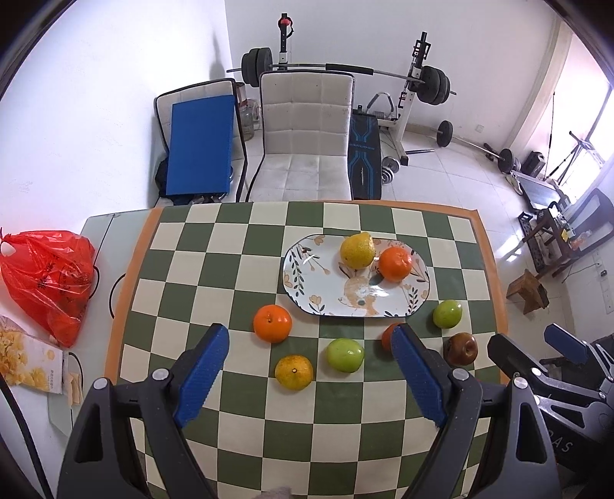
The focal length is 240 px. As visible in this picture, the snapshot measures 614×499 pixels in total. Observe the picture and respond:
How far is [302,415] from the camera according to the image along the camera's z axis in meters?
0.319

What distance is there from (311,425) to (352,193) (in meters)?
1.273

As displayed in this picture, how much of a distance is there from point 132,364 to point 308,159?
3.353ft

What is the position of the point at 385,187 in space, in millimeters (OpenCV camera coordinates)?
(539, -508, 1529)

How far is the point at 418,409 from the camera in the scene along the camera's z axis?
0.317 meters

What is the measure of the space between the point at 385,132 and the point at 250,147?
4.084ft

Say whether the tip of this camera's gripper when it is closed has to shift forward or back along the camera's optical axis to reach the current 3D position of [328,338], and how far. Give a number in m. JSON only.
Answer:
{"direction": "forward", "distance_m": 0.250}

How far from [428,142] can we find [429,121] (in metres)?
0.233

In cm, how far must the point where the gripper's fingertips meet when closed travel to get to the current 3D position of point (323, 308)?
26.5

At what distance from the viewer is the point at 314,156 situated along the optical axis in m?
1.034

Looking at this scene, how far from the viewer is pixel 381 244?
0.442 m

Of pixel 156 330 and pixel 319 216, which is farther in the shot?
pixel 319 216

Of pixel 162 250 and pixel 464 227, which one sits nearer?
pixel 162 250

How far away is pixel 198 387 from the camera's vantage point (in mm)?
65

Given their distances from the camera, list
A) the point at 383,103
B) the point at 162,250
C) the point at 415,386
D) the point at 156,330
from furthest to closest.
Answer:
the point at 383,103, the point at 162,250, the point at 156,330, the point at 415,386

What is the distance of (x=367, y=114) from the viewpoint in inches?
64.95

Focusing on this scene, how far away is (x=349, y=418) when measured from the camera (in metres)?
0.316

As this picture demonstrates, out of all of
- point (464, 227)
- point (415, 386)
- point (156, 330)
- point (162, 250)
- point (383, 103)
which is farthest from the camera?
point (383, 103)

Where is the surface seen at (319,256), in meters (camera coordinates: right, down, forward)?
(0.020, -0.008, 0.443)

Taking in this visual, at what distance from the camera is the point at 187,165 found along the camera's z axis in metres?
0.832

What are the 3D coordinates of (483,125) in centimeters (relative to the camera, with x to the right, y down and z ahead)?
(185.4, -142.6, 166.4)

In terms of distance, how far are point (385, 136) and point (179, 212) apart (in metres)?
2.002

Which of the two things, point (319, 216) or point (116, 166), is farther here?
point (116, 166)

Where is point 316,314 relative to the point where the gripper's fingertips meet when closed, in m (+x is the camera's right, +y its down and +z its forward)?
(0.013, 0.052, 0.240)

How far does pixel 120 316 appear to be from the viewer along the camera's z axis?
0.378 m

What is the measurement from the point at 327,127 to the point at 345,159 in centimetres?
17.7

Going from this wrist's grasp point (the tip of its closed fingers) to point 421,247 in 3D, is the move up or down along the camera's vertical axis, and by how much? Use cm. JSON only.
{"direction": "up", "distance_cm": 6.3}
